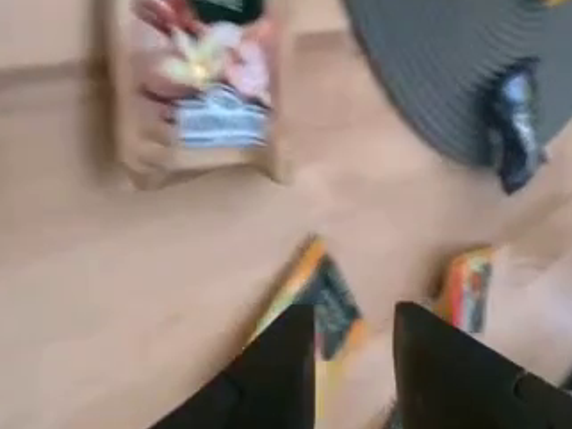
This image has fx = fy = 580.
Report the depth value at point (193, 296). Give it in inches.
7.3 inches
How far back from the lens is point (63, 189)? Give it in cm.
14.6 centimeters
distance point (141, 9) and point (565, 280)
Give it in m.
0.419 meters
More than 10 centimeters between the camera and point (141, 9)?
Yes
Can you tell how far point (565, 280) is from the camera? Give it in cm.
45.7 centimeters
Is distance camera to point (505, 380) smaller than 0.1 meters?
Yes
